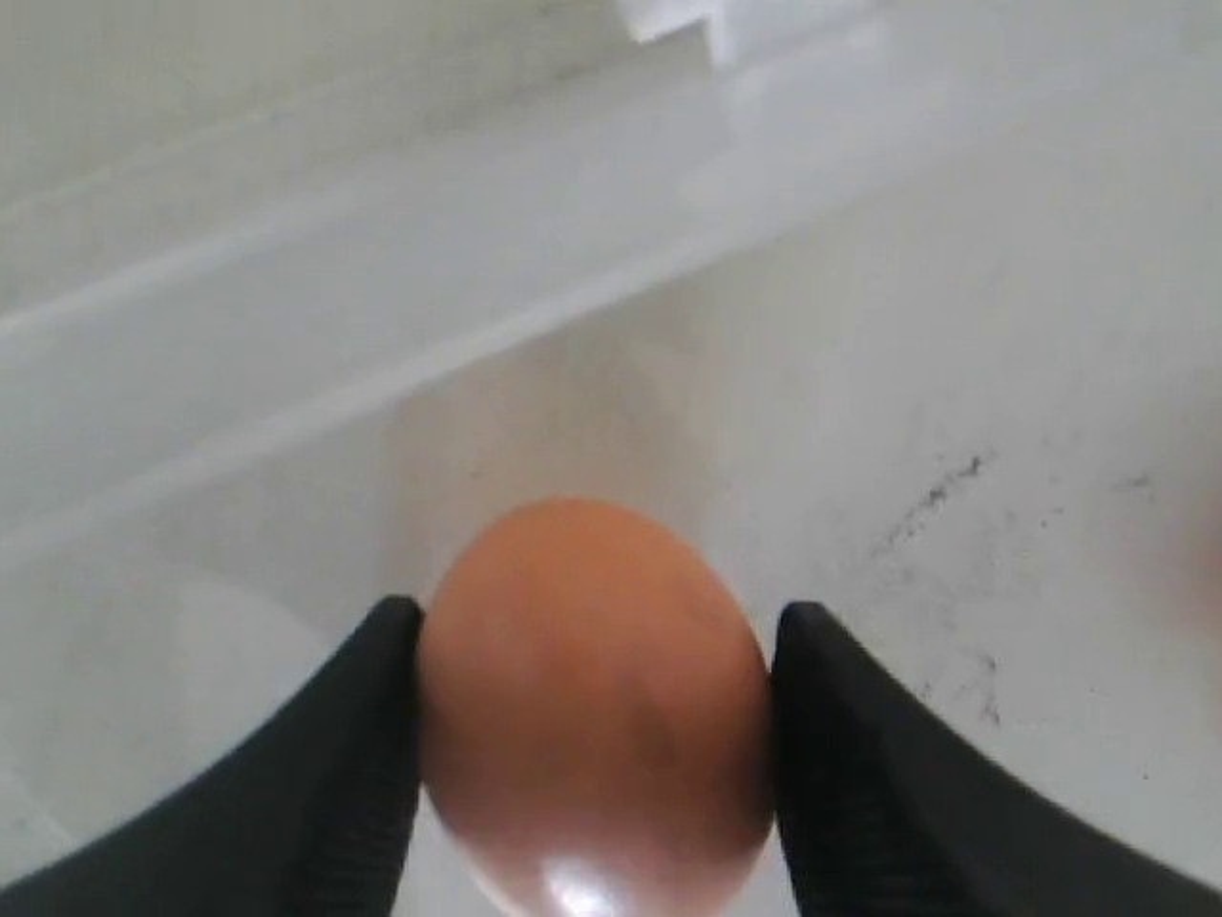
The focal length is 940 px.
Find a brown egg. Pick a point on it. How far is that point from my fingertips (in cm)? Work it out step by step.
Where the fingertips would meet: at (604, 671), depth: about 12.0 cm
Brown egg: at (596, 677), depth: about 10.4 cm
Forward = object depth - fingertip depth = 10.4 - 12.0 = -1.6 cm
Right of the fingertips: about -0.1 cm
Down from the fingertips: about -0.3 cm
Distance = sqrt(forward^2 + right^2 + down^2) = sqrt((-1.6)^2 + (-0.1)^2 + (-0.3)^2) = 1.6 cm
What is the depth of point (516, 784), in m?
0.104
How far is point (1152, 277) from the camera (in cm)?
15.4
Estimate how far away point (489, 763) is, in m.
0.105
